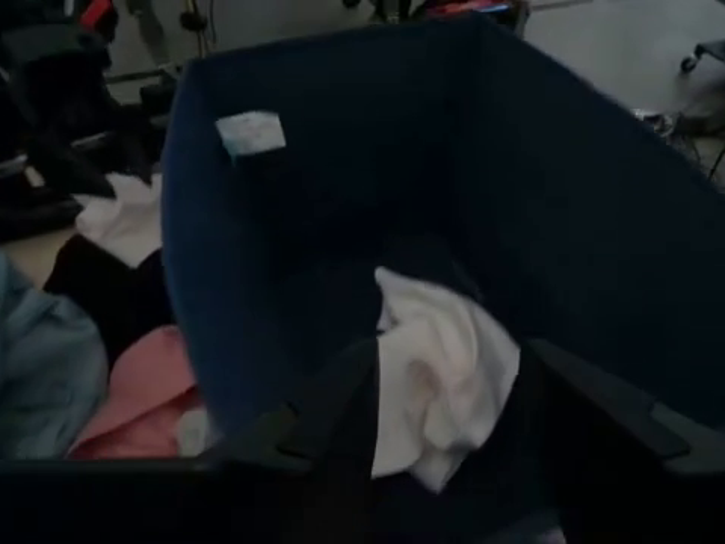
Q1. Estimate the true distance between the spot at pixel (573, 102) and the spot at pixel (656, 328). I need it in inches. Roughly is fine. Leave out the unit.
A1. 7

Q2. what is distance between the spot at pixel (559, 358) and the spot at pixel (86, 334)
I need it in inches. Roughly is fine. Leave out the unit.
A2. 18

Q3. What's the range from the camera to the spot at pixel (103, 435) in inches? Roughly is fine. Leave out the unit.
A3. 17

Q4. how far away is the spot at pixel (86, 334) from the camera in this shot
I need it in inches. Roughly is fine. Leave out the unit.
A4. 18

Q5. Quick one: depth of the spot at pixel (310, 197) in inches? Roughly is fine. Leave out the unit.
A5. 19

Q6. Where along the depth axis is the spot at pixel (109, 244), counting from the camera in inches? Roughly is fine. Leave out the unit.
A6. 23

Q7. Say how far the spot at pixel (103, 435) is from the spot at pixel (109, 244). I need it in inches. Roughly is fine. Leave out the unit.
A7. 10

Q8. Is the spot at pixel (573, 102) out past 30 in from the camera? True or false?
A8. false

